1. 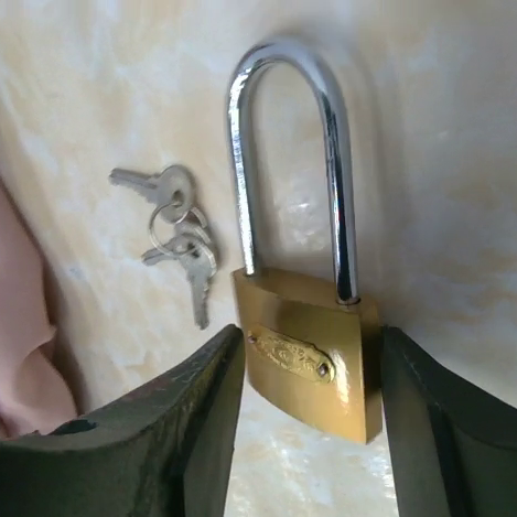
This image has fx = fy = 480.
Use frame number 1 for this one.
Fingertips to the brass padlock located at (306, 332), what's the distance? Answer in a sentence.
I estimate 0.5 centimetres.

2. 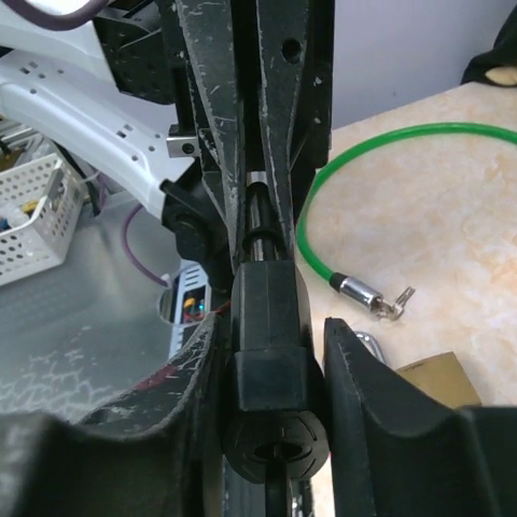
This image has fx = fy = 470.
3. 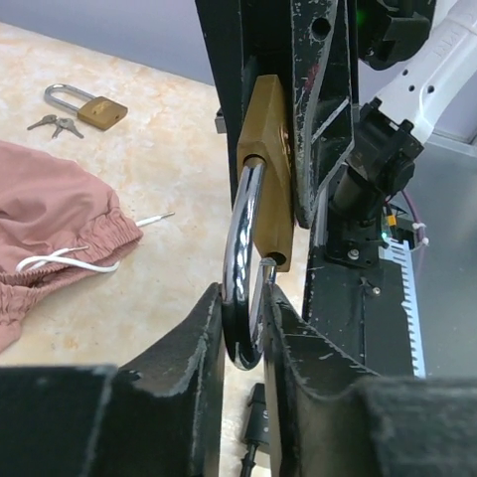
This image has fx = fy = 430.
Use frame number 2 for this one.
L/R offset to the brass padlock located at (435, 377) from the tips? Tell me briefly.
11.1 centimetres right, roughly.

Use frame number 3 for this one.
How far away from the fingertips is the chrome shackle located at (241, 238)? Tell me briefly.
Close to 2.9 centimetres.

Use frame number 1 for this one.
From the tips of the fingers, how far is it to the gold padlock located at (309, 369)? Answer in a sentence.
I estimate 1.1 centimetres.

